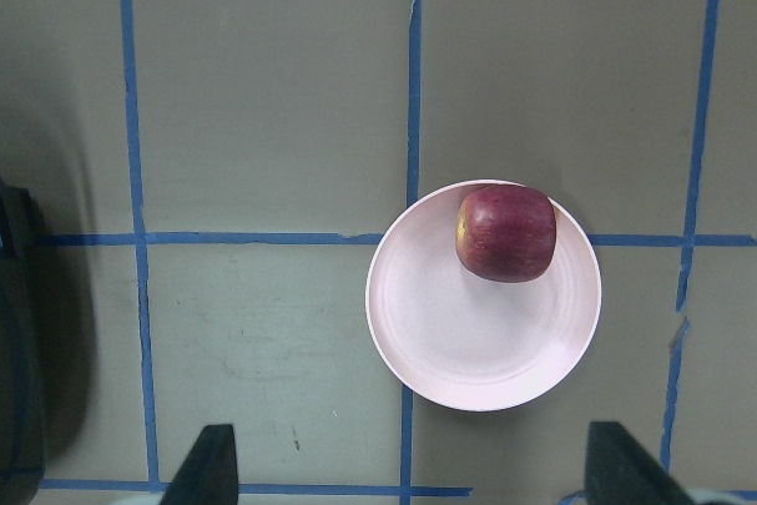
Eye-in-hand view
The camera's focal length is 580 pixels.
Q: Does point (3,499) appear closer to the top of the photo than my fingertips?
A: No.
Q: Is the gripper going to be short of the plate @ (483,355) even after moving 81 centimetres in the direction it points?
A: No.
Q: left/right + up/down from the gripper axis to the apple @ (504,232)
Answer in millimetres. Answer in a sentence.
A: The in-plane displacement from the gripper axis to the apple @ (504,232) amounts to 82 millimetres to the right and 28 millimetres up.
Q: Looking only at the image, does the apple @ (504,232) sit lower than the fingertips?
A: No.
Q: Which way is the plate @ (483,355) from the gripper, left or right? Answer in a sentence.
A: Measured against the claw, the plate @ (483,355) lies right.
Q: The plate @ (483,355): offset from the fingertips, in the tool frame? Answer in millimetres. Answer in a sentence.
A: In the gripper's frame, the offset from the fingertips to the plate @ (483,355) is 83 millimetres to the right, 90 millimetres down and 355 millimetres forward.
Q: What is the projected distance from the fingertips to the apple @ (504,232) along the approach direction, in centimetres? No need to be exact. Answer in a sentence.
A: The approach depth from the fingertips to the apple @ (504,232) is about 28 centimetres.
